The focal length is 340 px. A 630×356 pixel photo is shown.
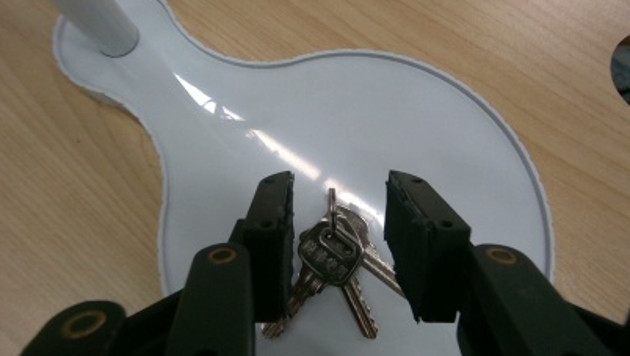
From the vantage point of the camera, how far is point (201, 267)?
2.59 inches

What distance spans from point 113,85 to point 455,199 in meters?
0.164

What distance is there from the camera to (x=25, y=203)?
0.518 feet

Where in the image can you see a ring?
[333, 212]

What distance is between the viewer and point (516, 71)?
17.4cm

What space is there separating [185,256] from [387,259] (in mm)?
86

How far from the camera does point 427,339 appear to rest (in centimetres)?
14.0

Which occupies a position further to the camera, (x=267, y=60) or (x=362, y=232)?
(x=267, y=60)

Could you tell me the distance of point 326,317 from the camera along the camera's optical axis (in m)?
0.141

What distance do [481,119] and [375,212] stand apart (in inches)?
2.58

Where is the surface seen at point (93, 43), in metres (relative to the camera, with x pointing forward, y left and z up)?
(0.153, 0.101, 0.061)

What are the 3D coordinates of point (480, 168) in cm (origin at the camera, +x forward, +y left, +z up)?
(15.4, -7.4, 0.4)

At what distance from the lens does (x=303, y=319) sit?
14.1cm

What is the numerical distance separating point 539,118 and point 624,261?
0.076 m

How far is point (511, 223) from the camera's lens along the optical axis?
5.88 inches

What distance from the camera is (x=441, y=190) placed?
15.2 cm
